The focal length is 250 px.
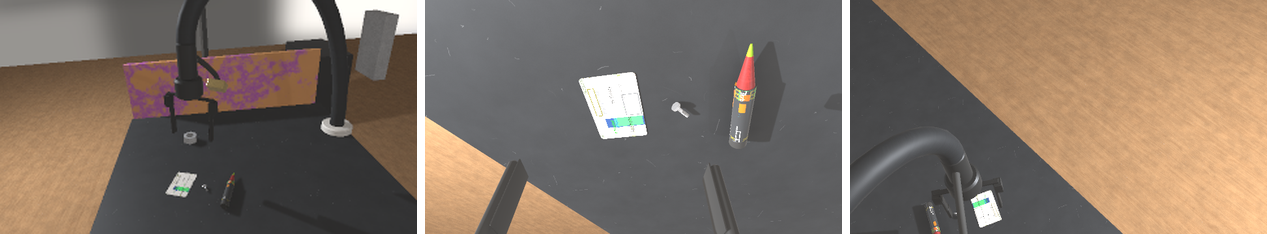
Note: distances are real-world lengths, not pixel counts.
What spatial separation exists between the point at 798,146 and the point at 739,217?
0.627 feet

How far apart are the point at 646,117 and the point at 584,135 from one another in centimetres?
7.7

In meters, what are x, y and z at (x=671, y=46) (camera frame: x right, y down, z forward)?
(0.031, -0.059, 0.206)

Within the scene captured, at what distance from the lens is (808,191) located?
0.36 m

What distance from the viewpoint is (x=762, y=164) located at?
1.037 feet

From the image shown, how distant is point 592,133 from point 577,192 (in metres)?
0.14

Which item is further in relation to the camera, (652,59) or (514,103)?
(514,103)

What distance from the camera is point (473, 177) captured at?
185.1 centimetres

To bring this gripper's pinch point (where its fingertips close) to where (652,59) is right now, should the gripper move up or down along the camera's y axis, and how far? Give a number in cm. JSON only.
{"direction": "up", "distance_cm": 8.0}

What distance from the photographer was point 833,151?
11.53 inches

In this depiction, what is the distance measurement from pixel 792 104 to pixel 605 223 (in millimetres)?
366

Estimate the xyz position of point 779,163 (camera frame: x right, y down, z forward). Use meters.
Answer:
(0.185, 0.058, 0.312)

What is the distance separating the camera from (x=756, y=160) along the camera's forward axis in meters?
0.31

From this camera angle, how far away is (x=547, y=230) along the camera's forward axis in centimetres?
251.7

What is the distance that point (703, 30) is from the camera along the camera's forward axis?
196mm

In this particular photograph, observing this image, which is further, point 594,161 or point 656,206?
point 656,206

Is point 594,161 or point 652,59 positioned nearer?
point 652,59

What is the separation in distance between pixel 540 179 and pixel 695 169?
0.724 feet

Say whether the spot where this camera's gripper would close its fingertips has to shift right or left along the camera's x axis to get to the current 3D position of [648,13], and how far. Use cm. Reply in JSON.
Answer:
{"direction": "right", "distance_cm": 2.2}

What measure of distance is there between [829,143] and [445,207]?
2.83 meters

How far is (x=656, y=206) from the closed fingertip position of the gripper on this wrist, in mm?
294

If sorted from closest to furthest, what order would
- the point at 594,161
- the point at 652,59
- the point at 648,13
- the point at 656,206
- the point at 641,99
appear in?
the point at 648,13 → the point at 652,59 → the point at 641,99 → the point at 594,161 → the point at 656,206

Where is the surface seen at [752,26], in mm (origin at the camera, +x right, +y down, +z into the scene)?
(93, -71, 192)

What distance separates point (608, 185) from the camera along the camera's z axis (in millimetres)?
364

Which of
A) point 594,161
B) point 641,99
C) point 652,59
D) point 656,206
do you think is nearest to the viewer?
point 652,59

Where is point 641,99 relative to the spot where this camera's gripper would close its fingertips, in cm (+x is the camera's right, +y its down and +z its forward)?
(1.9, -4.7, 10.9)

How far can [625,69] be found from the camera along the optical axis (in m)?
0.22
